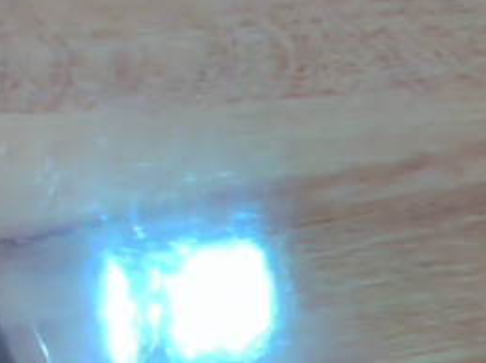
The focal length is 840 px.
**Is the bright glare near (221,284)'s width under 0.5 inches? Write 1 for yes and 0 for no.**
0

